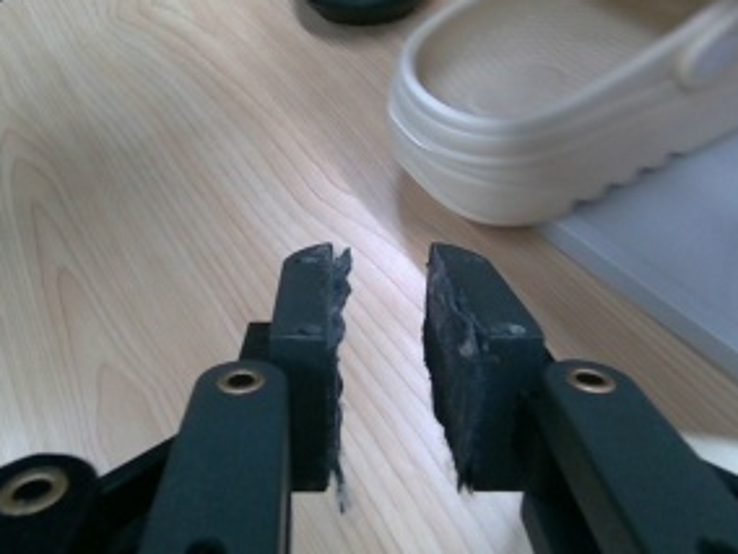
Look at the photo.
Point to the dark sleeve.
No dark sleeve in view

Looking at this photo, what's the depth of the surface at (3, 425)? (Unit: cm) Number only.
21.7

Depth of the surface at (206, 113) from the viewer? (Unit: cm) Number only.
29.8

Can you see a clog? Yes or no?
Yes

